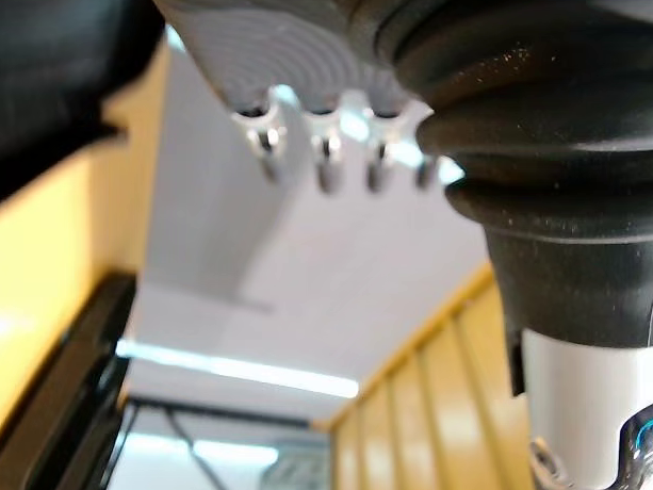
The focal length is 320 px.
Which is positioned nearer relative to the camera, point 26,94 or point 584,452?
point 584,452

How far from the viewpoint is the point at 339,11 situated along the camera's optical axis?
0.207 feet

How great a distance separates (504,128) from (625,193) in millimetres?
19

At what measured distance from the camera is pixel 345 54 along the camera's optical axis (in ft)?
0.270

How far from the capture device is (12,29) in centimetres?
14.6

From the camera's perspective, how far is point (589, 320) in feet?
0.177

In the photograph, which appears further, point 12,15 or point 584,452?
point 12,15

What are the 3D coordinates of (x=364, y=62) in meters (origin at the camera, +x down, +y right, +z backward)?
(-0.044, 0.009, -0.079)

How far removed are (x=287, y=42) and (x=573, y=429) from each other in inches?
4.01

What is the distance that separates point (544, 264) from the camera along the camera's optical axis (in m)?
0.056

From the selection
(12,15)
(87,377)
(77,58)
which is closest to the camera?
(12,15)

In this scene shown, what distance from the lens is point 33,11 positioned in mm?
153

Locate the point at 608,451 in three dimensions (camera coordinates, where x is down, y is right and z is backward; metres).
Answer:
(0.038, 0.053, -0.057)

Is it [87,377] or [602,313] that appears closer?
[602,313]

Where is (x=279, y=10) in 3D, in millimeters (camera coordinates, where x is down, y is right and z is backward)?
(-46, -9, -66)

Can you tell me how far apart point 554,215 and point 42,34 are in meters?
0.230

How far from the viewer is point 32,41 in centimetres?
16.0

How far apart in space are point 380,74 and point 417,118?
0.070m

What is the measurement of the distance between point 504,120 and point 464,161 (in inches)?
0.51

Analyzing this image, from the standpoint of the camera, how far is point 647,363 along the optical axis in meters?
0.052

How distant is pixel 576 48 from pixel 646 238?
29 mm

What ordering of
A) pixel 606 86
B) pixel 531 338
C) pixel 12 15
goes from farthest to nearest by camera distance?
pixel 12 15 > pixel 531 338 > pixel 606 86

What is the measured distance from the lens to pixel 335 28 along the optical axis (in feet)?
0.230
